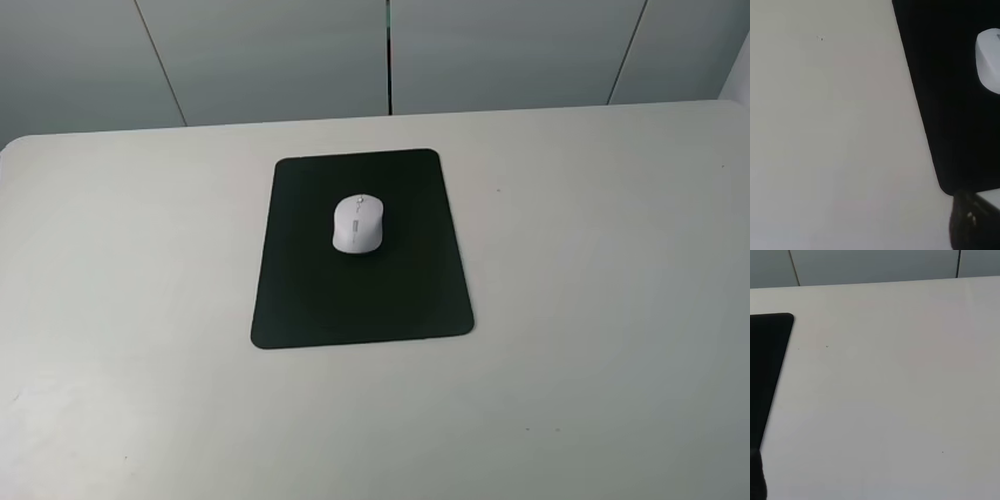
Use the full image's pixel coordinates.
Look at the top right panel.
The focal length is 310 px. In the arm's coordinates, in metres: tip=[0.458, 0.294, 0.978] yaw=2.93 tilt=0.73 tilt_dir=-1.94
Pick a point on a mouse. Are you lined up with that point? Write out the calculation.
Mouse: at (989, 57)
Spot straight below the gripper: (809, 221)
Error right in the picture ~ 0.227 m
Error up in the picture ~ 0.200 m
Picture right, in the arm's axes = (cos(yaw), sin(yaw)) = (cos(2.93), sin(2.93)) = (-0.978, 0.210)
Picture up, in the arm's axes = (-sin(yaw), cos(yaw)) = (-0.210, -0.978)
Move = error right * picture right + error up * picture up = 0.227 * (-0.978, 0.210) + 0.200 * (-0.210, -0.978) = (-0.264, -0.148) m
Target = tip + move = (0.458, 0.294) + (-0.264, -0.148) = (0.194, 0.146) m
Length of the move = sqrt((-0.264)**2 + (-0.148)**2) = 0.303 m
Lined up (within 0.02 m)? 0.303 >= 0.02, so no
